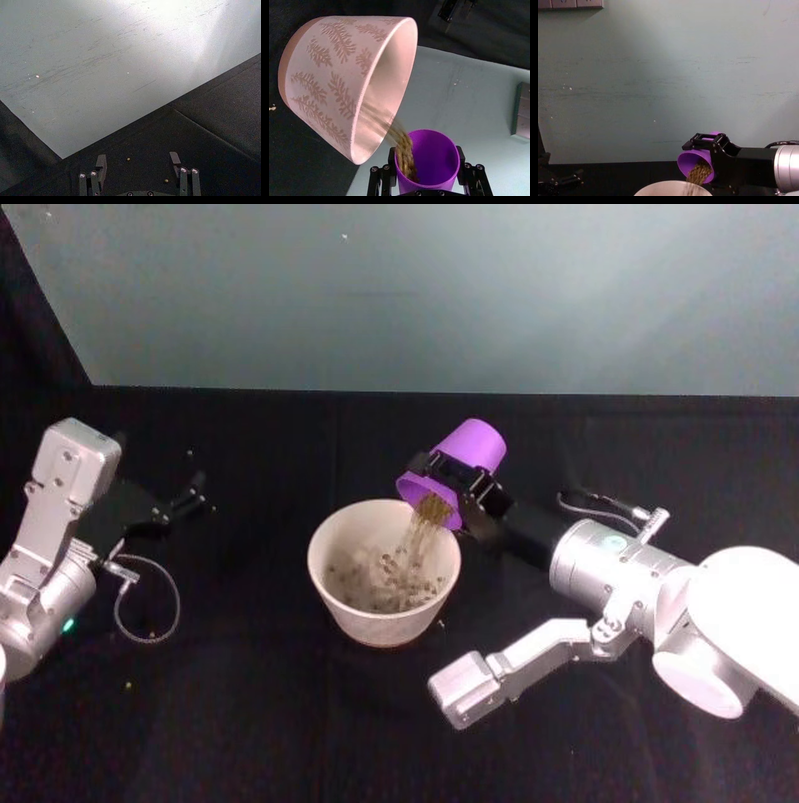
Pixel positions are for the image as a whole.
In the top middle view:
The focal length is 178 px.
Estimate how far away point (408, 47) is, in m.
0.20
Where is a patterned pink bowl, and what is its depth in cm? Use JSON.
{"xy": [337, 83], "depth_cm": 10.8}
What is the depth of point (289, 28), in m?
0.13
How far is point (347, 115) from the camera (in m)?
0.10
